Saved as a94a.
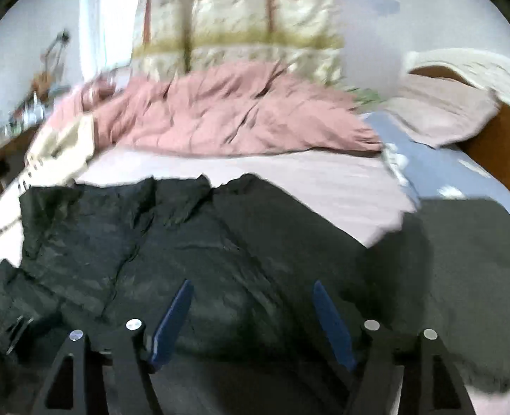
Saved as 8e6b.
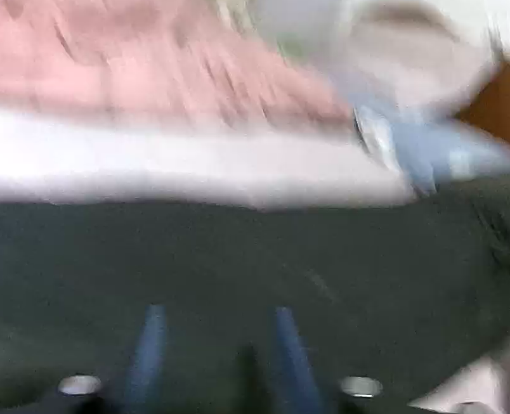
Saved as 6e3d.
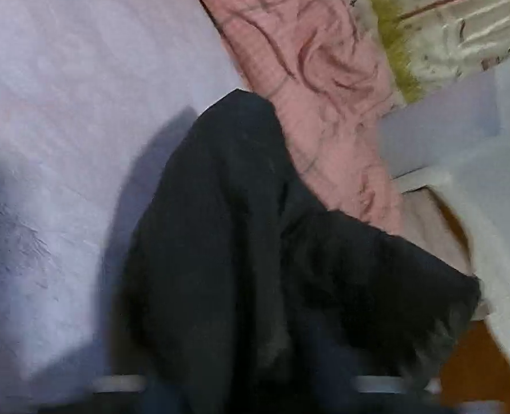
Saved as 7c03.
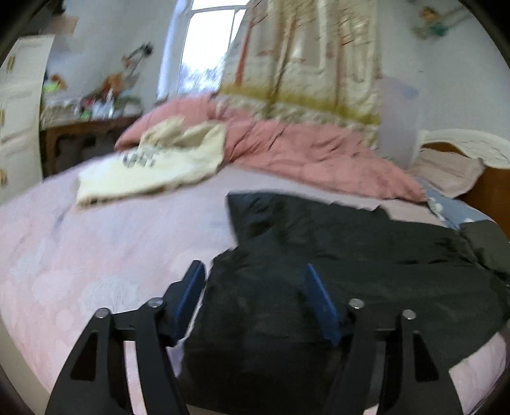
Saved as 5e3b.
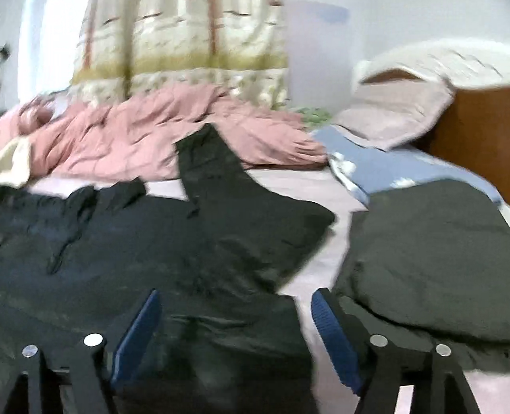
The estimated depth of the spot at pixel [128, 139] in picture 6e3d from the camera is 17.7 cm.
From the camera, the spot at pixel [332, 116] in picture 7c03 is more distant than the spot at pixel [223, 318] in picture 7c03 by 103.5 cm.
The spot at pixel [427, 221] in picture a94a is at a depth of 24.7 cm.
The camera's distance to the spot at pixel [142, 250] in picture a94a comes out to 26.1 cm.
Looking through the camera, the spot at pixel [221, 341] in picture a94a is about 17.4 cm away.
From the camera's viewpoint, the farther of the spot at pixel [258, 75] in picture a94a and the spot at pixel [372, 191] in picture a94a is the spot at pixel [258, 75] in picture a94a.
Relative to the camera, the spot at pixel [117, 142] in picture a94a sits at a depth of 64.6 cm.
